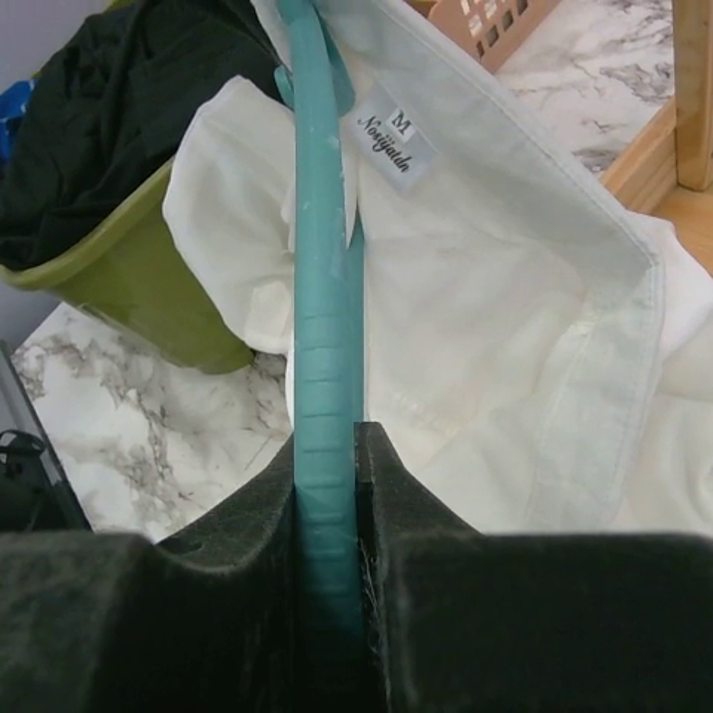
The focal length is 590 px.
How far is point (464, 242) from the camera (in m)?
0.220
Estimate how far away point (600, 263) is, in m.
0.211
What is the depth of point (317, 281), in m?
0.104
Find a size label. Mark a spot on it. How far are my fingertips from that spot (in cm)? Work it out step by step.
Where the fingertips would meet: at (338, 431), depth ≈ 14.9 cm
Size label: at (389, 141), depth ≈ 19.3 cm
Ahead = object depth − fingertip depth = 19.3 − 14.9 = 4.4 cm
Right of the fingertips ≈ 1.5 cm
Down from the fingertips ≈ -9.0 cm
Straight-line distance = √(ahead² + right² + down²) = √(4.4² + 1.5² + (-9.0)²) = 10.1 cm
